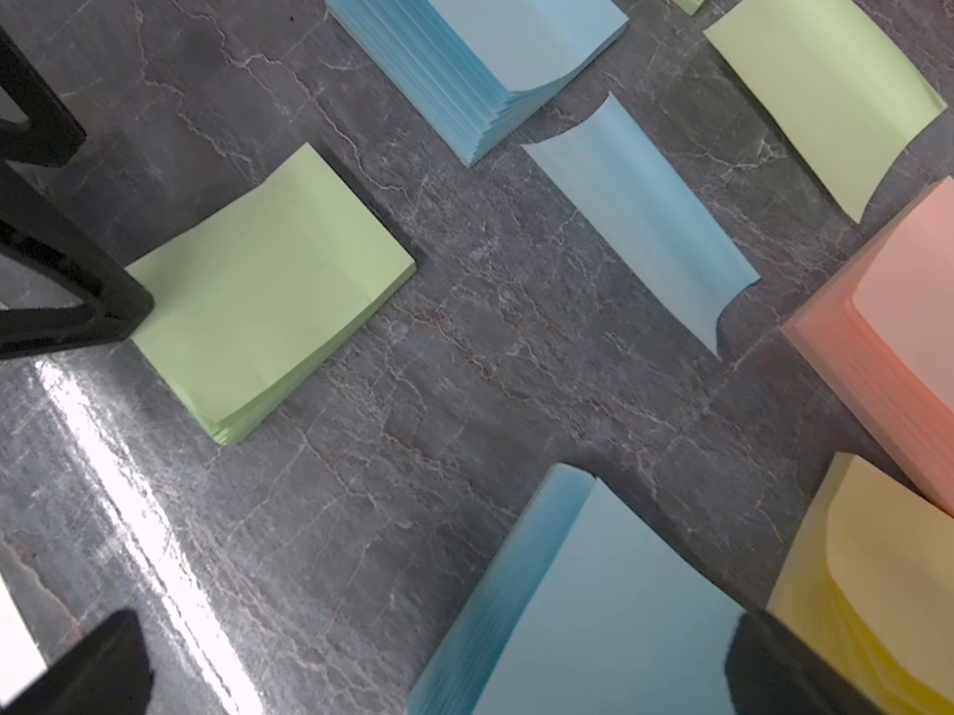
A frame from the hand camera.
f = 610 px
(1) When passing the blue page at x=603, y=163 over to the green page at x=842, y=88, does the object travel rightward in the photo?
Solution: yes
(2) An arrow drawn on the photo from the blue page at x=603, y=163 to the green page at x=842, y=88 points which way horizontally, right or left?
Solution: right
